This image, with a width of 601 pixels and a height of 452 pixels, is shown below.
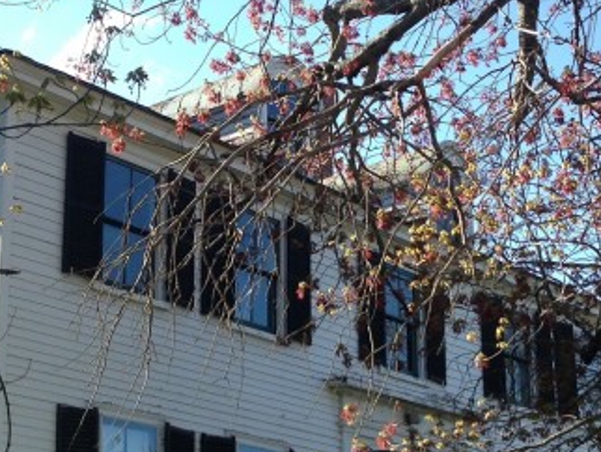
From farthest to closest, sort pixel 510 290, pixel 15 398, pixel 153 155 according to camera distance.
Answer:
pixel 153 155 → pixel 15 398 → pixel 510 290

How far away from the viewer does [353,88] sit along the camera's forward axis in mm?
7274

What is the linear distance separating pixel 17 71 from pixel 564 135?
6230 millimetres

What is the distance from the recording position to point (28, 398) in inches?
476

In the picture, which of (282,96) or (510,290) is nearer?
(282,96)

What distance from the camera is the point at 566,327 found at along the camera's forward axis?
9.55m

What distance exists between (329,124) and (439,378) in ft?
35.5

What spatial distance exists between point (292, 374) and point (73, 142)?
4.05 metres

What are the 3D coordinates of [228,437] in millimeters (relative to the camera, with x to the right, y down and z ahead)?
(-781, 2307, 14034)

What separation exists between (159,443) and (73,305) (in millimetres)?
1706

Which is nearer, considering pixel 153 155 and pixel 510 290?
pixel 510 290

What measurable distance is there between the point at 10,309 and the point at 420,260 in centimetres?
522

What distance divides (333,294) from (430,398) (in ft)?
27.0

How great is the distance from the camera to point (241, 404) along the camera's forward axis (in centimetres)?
1441

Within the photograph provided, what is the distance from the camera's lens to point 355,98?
6.85 metres

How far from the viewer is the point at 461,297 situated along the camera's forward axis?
843 cm

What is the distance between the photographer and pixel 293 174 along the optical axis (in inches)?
299

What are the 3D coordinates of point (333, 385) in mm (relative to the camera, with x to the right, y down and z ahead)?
(392, 1934, 15732)

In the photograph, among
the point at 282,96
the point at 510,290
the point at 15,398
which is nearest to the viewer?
the point at 282,96

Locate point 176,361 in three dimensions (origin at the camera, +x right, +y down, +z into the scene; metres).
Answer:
(-1.33, 1.45, 13.78)

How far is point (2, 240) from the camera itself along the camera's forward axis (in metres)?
12.3

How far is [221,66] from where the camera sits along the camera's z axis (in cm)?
794
